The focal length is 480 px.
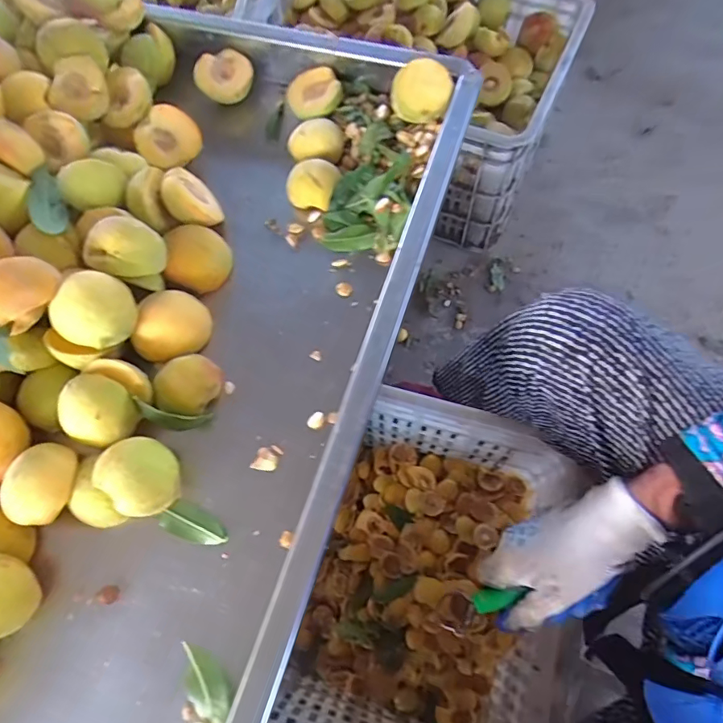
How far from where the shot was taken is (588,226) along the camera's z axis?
1003mm

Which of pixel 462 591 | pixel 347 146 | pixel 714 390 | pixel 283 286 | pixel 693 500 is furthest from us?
pixel 462 591

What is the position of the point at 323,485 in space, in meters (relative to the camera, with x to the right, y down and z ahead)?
(-0.026, 0.086, 0.332)

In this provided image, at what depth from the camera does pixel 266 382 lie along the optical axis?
16.45 inches

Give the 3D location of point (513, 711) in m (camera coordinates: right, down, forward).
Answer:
(0.157, 0.362, 0.501)

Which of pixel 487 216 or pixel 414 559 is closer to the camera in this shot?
pixel 414 559

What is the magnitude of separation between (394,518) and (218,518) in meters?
0.34

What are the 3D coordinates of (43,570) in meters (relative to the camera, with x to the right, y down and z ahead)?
(-0.243, 0.159, 0.368)

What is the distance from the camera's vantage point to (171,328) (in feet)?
1.33

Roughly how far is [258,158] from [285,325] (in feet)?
0.68

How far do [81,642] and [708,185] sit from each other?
1400 mm

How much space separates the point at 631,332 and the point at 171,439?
0.38m

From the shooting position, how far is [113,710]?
335 millimetres

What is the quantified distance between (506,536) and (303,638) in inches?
16.90

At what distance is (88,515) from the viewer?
0.36m

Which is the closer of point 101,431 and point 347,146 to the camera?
point 101,431

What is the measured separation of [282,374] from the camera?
0.42 m

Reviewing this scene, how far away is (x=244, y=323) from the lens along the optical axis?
0.44 metres

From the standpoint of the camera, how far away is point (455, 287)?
3.045 ft

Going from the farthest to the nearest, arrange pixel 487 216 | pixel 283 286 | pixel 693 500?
pixel 487 216 > pixel 283 286 > pixel 693 500

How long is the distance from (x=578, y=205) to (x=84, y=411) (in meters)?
1.02

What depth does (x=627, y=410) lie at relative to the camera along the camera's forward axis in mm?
367

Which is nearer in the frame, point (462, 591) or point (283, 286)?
point (283, 286)
